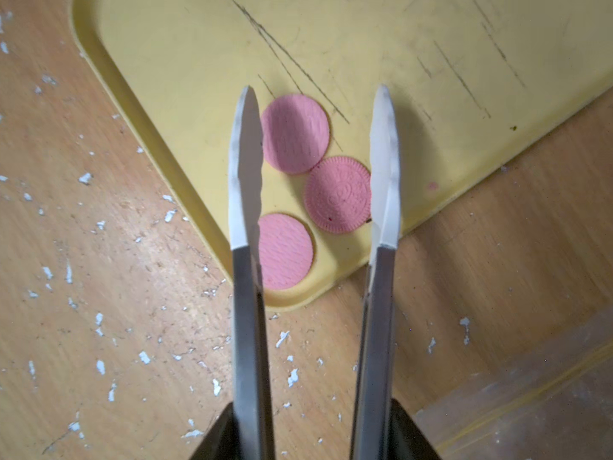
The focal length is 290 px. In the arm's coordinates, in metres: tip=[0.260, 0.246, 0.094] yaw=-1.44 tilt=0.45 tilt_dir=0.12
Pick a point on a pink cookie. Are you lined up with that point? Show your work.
Pink cookie: at (293, 119)
Where the gripper would land: (306, 337)
Offset right in the image ≈ -0.009 m
Offset up in the image ≈ 0.123 m
Image right, in the arm's axes = (cos(yaw), sin(yaw)) = (cos(-1.44), sin(-1.44)) = (0.130, -0.991)
Image up, in the arm's axes = (-sin(yaw), cos(yaw)) = (0.991, 0.130)
Move = offset right × image right + offset up × image up = -0.009 × (0.130, -0.991) + 0.123 × (0.991, 0.130) = (0.121, 0.025) m
Goal = tip + move = (0.260, 0.246) + (0.121, 0.025) = (0.381, 0.271) m
Length of the move = √(0.121² + 0.025²) = 0.124 m
Lined up (within 0.02 m)? 0.124 ≥ 0.02, so no
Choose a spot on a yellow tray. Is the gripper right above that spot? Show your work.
Yellow tray: at (488, 69)
Where the gripper would land: (306, 337)
Offset right in the image ≈ 0.108 m
Offset up in the image ≈ 0.151 m
Image right, in the arm's axes = (cos(yaw), sin(yaw)) = (cos(-1.44), sin(-1.44)) = (0.130, -0.991)
Image up, in the arm's axes = (-sin(yaw), cos(yaw)) = (0.991, 0.130)
Move = offset right × image right + offset up × image up = 0.108 × (0.130, -0.991) + 0.151 × (0.991, 0.130) = (0.164, -0.087) m
Goal = tip + move = (0.260, 0.246) + (0.164, -0.087) = (0.424, 0.159) m
Length of the move = √(0.164² + (-0.087)²) = 0.186 m
Lined up (within 0.02 m)? 0.186 ≥ 0.02, so no
